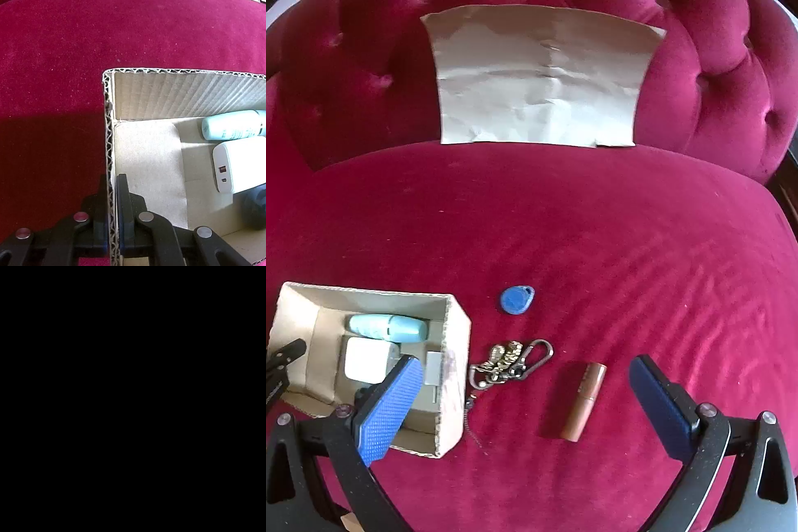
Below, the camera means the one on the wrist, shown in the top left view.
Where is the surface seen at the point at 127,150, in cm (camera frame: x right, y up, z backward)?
(-0.4, -1.4, -14.8)

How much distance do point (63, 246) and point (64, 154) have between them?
0.099 m

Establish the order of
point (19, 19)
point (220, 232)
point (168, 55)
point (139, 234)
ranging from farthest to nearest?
1. point (19, 19)
2. point (168, 55)
3. point (220, 232)
4. point (139, 234)

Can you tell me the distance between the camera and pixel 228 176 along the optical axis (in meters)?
0.130

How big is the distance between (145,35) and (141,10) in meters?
0.056

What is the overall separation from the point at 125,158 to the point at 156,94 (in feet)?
0.186

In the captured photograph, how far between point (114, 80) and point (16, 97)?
0.129m

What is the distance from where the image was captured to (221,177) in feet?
0.452

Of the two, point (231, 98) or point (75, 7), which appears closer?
point (231, 98)

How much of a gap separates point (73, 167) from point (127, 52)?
13.2cm

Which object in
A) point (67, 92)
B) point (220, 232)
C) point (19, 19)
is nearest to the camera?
point (220, 232)

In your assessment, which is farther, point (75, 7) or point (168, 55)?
point (75, 7)

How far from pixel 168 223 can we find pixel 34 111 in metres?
0.153

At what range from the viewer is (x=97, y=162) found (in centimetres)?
14.9

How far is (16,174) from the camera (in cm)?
14.0

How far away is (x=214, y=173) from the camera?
0.481 ft

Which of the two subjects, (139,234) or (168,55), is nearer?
(139,234)

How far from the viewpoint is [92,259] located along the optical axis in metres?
0.123

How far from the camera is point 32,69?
178 mm

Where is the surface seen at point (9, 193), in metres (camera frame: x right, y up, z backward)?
(-0.110, -0.056, -0.134)

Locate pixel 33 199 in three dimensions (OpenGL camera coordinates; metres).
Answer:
(-0.083, -0.058, -0.135)

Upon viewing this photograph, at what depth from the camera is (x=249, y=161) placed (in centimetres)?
13.0

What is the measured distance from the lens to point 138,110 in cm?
14.0
